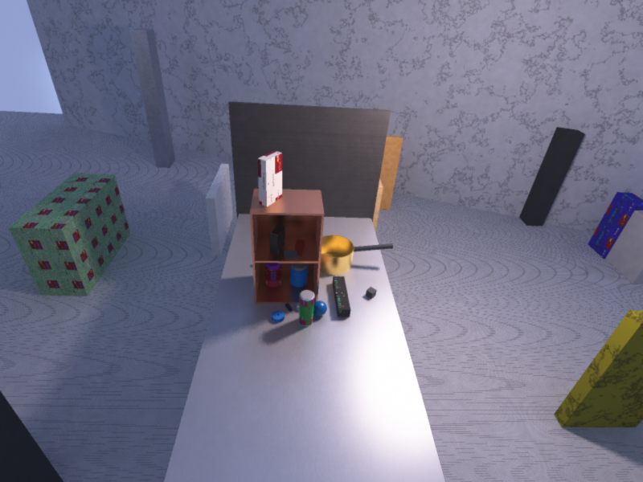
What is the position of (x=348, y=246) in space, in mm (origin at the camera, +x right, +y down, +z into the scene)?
(121, 23, 1697)

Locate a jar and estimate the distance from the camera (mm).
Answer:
(298, 274), 1488 mm

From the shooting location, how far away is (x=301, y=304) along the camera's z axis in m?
1.315

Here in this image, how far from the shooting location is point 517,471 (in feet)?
5.687

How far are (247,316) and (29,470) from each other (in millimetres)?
957

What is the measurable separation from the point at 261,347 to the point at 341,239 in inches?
25.01

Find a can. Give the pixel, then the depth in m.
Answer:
[306, 308], 1.317 m

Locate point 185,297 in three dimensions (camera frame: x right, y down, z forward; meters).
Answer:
(-0.912, 0.379, 2.529)

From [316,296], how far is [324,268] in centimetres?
19.3

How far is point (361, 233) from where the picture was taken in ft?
6.270

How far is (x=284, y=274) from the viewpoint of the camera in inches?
62.81

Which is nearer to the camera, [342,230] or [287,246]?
[287,246]

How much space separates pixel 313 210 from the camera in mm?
1262

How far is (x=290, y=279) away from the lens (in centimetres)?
153.6

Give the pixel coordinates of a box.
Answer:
[270,177]

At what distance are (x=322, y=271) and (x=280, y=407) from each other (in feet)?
2.123

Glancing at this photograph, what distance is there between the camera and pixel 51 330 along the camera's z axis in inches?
87.92

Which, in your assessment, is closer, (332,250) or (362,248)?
(362,248)

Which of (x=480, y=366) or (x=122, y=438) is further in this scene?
(x=480, y=366)

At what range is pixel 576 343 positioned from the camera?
94.82 inches
